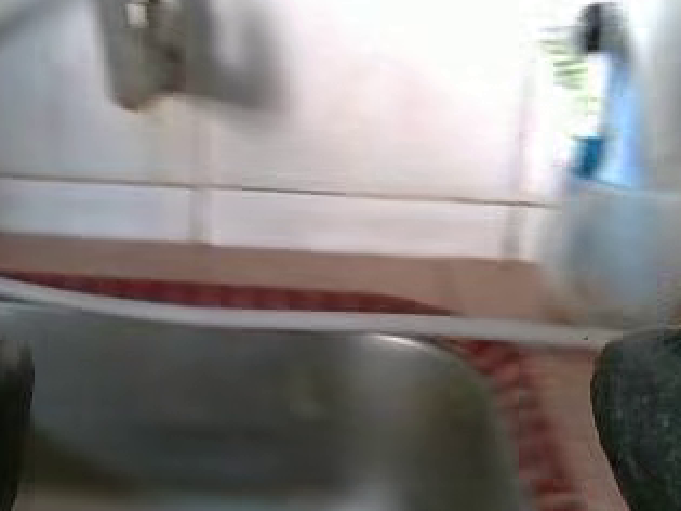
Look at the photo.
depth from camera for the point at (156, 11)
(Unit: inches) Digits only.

18.7

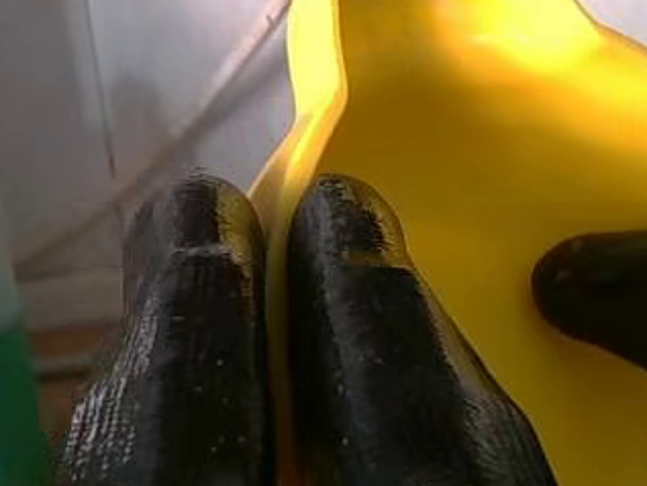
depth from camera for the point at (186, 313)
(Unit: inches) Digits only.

2.7

